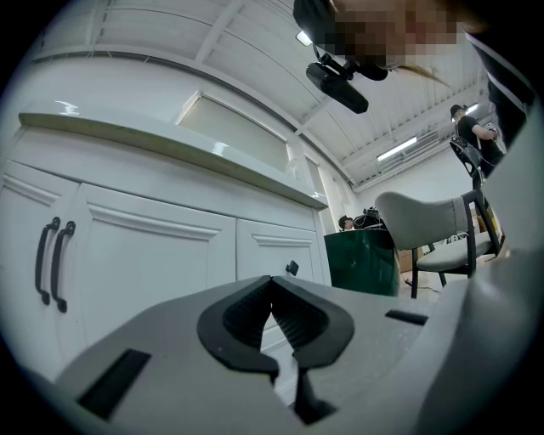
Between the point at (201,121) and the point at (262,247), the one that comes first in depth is the point at (262,247).
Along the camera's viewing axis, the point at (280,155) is 1891 mm out.
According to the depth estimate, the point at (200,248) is 195 mm from the camera.
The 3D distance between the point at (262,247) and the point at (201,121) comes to 1572 mm.
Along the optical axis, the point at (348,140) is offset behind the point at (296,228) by 2138 mm.
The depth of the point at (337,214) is 2681 mm.
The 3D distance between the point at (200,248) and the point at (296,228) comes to 263 mm.
